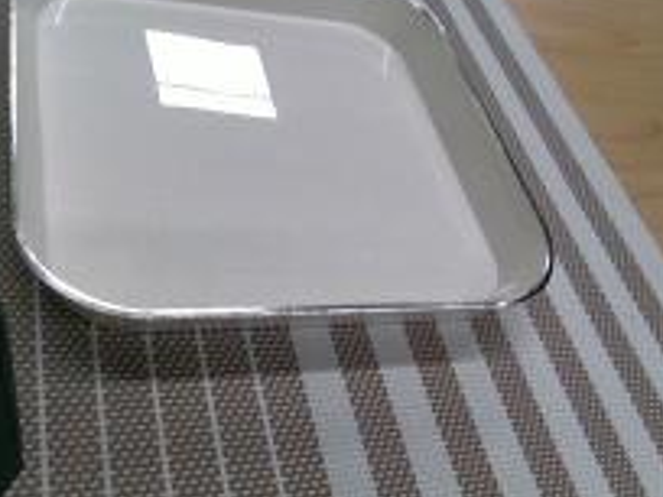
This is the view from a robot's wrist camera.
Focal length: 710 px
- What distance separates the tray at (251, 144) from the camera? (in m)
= 0.22
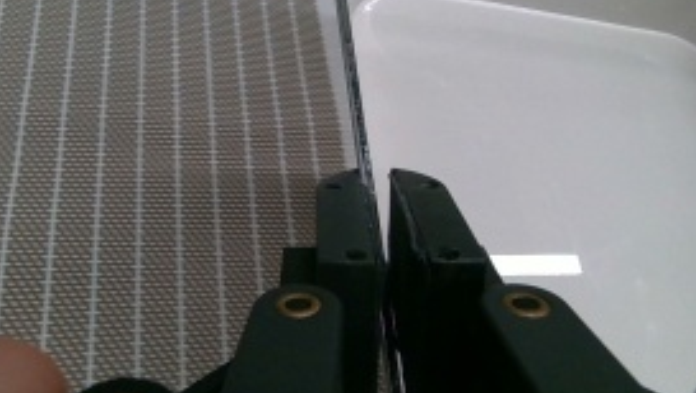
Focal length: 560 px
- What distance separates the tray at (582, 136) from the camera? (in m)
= 0.17
